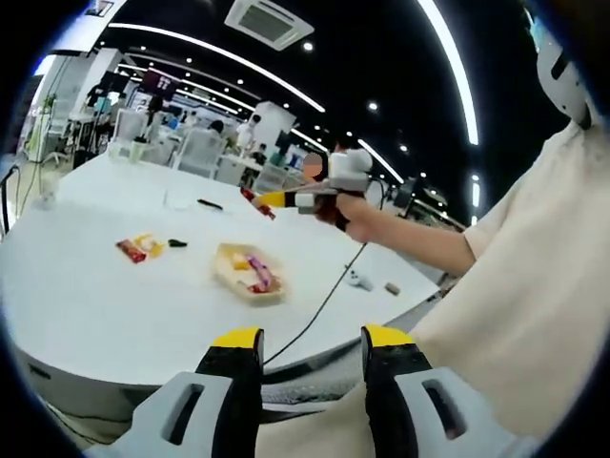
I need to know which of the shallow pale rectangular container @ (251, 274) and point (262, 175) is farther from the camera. point (262, 175)
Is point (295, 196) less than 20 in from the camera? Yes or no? yes
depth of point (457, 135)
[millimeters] 2480
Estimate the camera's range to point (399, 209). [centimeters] 206.1
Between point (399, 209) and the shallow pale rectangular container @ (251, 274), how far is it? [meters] 1.980
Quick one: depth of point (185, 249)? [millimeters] 440
